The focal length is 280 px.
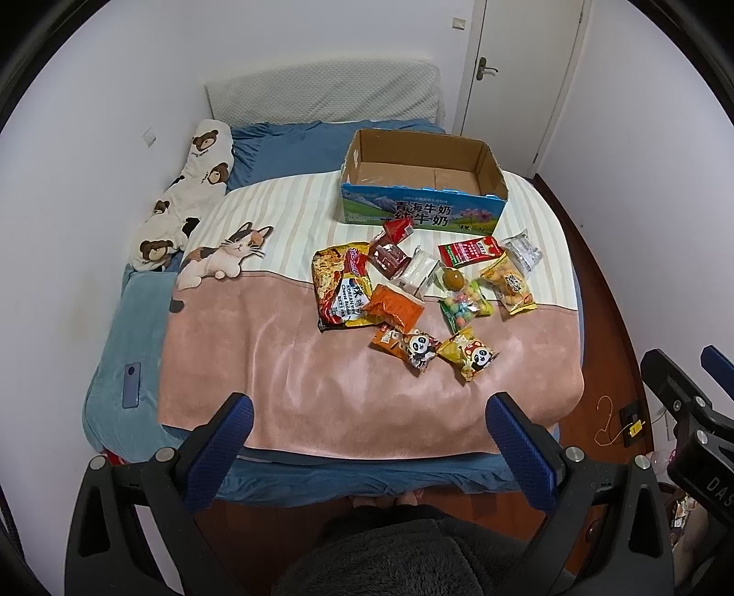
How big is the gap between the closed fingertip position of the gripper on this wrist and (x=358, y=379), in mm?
349

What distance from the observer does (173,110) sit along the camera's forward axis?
0.962 m

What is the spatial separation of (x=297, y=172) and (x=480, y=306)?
46.07 inches

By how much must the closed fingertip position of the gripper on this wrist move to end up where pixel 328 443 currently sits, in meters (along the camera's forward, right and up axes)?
(0.309, -0.068, -0.191)

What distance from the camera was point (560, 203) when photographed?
6.120 ft

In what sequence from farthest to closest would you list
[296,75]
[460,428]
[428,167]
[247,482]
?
[296,75], [428,167], [247,482], [460,428]

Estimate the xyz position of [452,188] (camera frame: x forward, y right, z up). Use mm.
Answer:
(658, 216, 315)

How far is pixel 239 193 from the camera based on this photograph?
0.649 m

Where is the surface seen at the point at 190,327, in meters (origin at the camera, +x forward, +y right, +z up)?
(0.487, -0.360, -0.033)

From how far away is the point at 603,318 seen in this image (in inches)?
54.85

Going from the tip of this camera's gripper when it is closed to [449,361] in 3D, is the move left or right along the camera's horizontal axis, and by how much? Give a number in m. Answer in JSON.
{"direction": "right", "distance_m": 0.143}

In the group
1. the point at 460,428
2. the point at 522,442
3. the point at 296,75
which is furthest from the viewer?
the point at 296,75

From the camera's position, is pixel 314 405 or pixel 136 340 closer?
pixel 314 405

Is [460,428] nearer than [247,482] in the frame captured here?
Yes

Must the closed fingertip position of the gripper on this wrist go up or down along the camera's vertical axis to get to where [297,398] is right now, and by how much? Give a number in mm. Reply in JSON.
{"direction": "down", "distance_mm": 114}

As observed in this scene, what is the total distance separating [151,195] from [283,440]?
1.294 m

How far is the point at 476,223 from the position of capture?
552 mm

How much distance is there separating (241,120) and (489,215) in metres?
1.832

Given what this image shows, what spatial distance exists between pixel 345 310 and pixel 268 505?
23.44 inches

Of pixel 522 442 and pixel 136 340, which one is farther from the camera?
pixel 136 340

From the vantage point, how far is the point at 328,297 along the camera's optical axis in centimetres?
51.5

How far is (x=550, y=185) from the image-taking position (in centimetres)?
194.3

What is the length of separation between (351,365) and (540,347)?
14.36 inches

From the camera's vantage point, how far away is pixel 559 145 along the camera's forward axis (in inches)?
65.06

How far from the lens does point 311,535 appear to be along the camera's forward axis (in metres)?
0.819

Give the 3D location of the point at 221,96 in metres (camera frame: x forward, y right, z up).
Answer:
(1.274, -0.975, 1.426)

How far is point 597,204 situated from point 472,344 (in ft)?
6.473
